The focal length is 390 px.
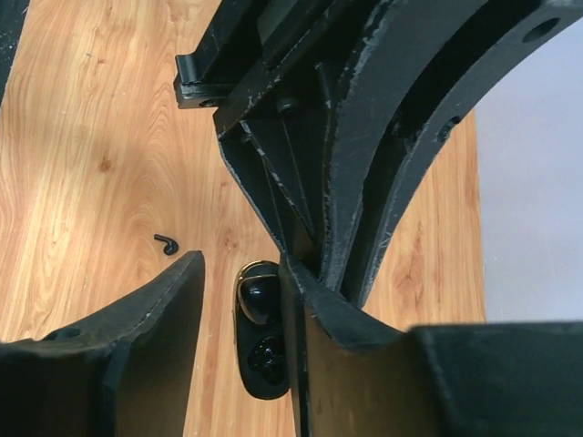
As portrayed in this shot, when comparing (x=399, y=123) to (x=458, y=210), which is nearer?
(x=399, y=123)

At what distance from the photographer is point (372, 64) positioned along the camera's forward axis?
8.1cm

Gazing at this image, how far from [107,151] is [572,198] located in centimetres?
61.0

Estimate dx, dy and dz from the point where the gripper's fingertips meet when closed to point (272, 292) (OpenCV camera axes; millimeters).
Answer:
(11, 11, 2)

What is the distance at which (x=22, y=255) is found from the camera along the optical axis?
0.38m

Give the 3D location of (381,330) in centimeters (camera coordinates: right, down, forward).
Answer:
(1.7, 2.2, 7.7)

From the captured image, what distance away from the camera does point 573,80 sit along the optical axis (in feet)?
1.94

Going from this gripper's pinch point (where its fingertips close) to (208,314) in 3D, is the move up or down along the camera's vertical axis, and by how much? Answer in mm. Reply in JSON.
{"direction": "down", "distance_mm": 95}

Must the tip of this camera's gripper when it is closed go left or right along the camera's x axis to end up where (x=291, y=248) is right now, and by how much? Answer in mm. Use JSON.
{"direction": "right", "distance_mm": 19}

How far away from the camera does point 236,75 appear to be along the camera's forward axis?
0.13 m

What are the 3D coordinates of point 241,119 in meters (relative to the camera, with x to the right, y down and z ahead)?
(-0.017, -0.033, 0.128)

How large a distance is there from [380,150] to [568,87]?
2.042ft

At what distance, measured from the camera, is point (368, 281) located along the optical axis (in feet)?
0.48

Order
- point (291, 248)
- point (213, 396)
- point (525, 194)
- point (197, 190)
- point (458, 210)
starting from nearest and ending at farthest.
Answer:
point (291, 248) < point (213, 396) < point (197, 190) < point (525, 194) < point (458, 210)

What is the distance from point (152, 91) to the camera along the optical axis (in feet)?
1.55

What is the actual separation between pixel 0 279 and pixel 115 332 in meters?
0.39

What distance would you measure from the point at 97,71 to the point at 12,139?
4.95 inches

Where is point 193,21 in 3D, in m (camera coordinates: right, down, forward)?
(-0.133, -0.268, 0.517)

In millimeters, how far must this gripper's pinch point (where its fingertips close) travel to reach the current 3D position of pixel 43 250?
338

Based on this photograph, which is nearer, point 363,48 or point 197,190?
point 363,48

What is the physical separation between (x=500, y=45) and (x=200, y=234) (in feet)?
1.34

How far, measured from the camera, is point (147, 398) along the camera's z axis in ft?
0.27

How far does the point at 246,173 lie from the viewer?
0.486 ft

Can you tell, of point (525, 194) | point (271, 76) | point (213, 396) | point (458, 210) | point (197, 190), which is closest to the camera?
point (271, 76)

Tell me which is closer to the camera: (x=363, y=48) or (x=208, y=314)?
(x=363, y=48)

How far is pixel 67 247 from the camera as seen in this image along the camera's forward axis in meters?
0.40

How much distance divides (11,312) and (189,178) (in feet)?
0.77
